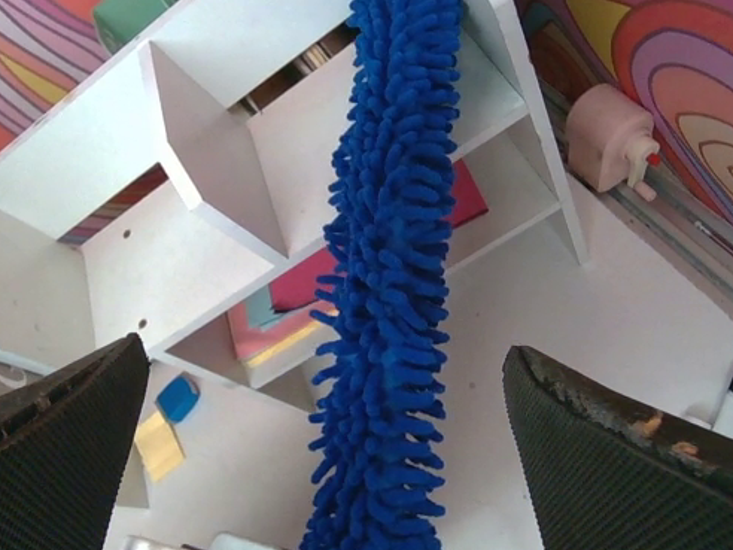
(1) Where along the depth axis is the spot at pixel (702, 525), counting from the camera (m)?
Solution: approx. 0.074m
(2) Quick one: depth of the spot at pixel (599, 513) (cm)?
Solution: approx. 10.1cm
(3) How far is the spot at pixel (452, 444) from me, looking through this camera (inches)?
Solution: approx. 22.0in
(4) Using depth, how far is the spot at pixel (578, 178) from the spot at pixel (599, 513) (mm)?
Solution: approx. 575mm
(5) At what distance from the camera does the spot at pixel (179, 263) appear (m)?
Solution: approx. 0.454m
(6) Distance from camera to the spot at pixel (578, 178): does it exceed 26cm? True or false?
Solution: true
